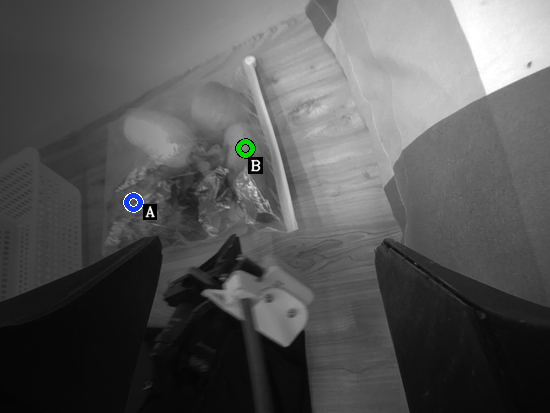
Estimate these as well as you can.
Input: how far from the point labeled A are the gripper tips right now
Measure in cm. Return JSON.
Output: {"answer_cm": 32.4}
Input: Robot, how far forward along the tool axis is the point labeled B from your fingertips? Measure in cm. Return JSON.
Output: {"answer_cm": 22.9}
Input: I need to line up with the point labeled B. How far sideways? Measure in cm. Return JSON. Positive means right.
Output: {"right_cm": -2.4}
